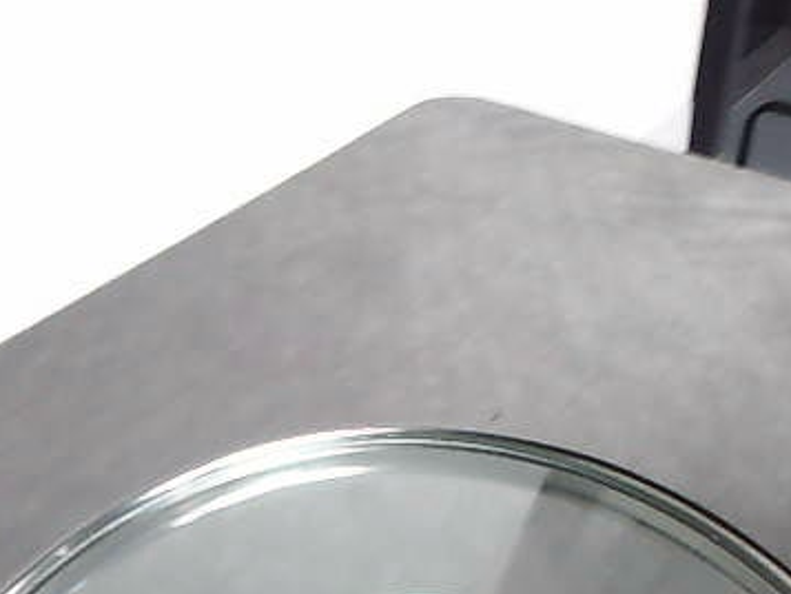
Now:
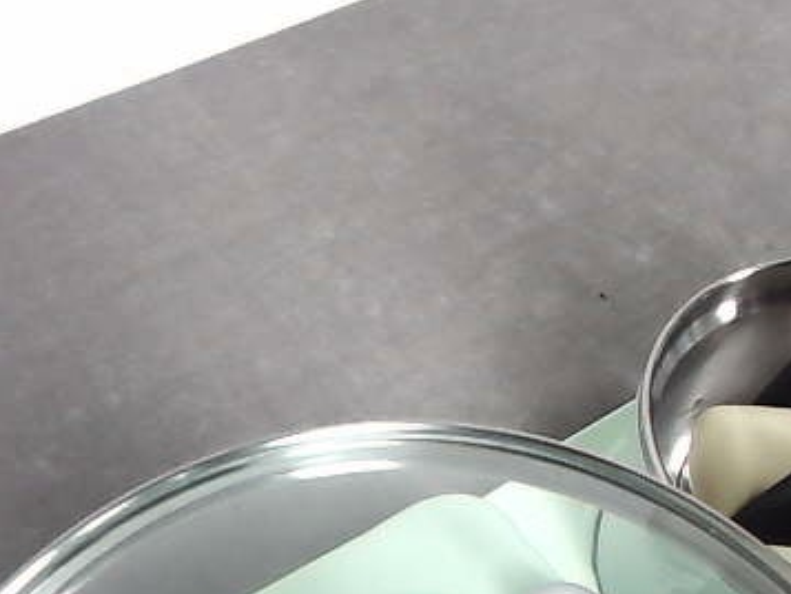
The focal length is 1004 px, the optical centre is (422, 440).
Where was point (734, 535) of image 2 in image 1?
moved
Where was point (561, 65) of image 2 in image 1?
[145, 417]
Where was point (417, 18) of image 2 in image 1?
out of view
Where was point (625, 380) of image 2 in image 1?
out of view
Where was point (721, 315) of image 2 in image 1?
out of view
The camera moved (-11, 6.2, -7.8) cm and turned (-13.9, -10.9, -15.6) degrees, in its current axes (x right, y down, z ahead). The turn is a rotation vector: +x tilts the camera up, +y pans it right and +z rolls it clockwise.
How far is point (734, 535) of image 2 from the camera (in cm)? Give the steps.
Same point in image 1: it moved, so can't triangulate
Depth ≈ 17.1 cm
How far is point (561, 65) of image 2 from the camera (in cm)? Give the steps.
Same point in image 1: (145, 417)
Lens distortion: small
Corrected for the turn = (145, 417) rotated by (13.9, 10.9, 15.6) degrees = (384, 124)
Shift in x = 384 − 561 = -177 px
Pixels from centre = 384 − 422 = -38 px
Depth = (focal length × move right − pixels from centre × move ahead) ÷ shift = (1004 × (-11) − (-38) × (-7.8)) ÷ (-177) = (-11044 − 296.4) ÷ (-177) = -11340.4 ÷ (-177) = 64.1 cm
